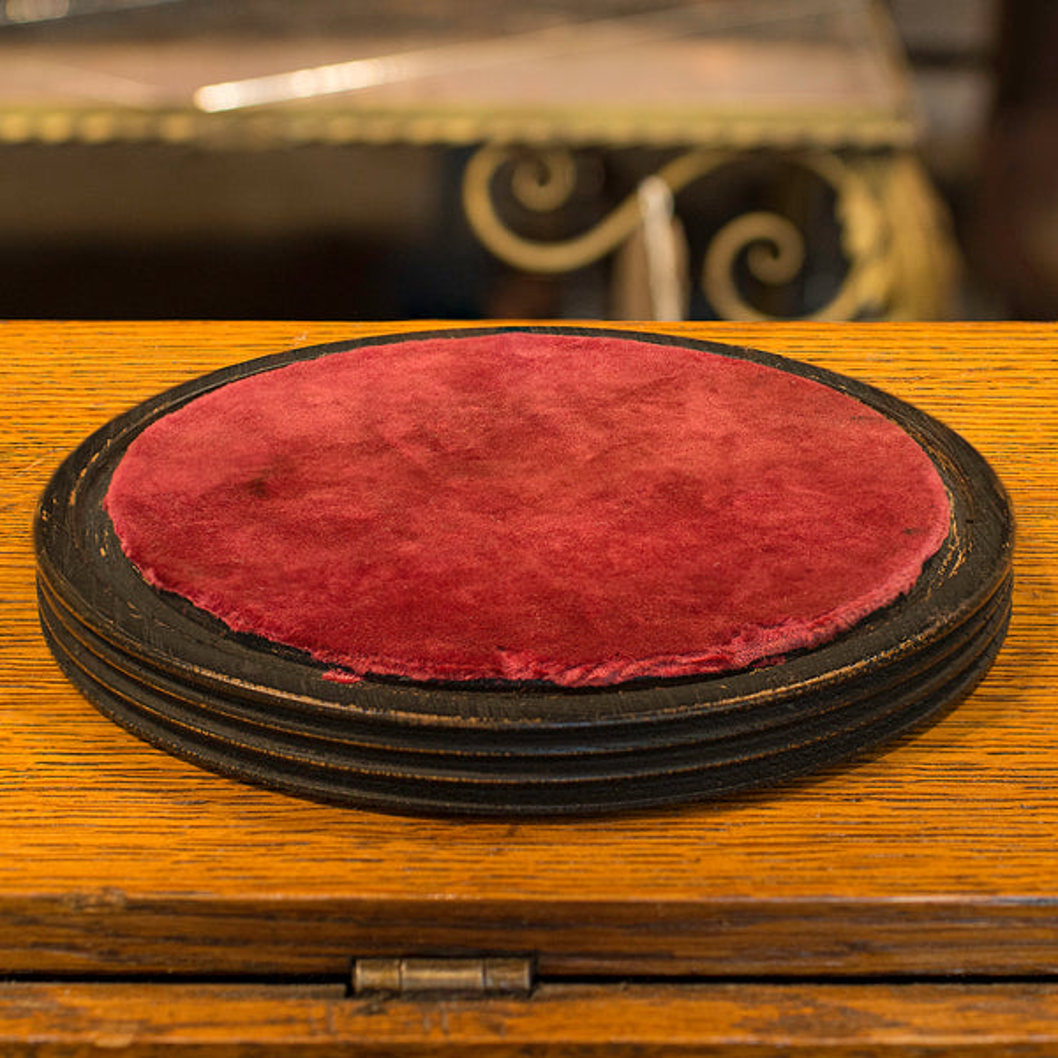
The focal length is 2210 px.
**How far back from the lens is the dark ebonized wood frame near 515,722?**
Looks like 59.8 centimeters.

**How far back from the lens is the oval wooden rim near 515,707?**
Looks like 60.2 centimeters.

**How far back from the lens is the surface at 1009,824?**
Looks like 61.2 centimeters.

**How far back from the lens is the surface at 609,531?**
Looks like 67.6 centimeters.

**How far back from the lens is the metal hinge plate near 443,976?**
Looks like 59.2 centimeters.

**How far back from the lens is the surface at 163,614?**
Looks like 64.1 centimeters.

